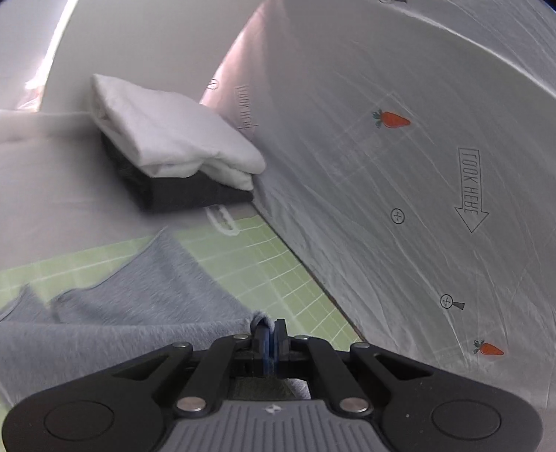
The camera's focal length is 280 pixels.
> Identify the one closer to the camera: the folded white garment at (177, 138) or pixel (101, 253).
pixel (101, 253)
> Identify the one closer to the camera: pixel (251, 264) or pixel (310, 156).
pixel (251, 264)
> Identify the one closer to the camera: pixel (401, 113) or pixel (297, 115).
pixel (401, 113)
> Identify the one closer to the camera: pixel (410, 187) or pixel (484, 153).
pixel (484, 153)
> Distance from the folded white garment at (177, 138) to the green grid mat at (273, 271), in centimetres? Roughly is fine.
about 29 centimeters
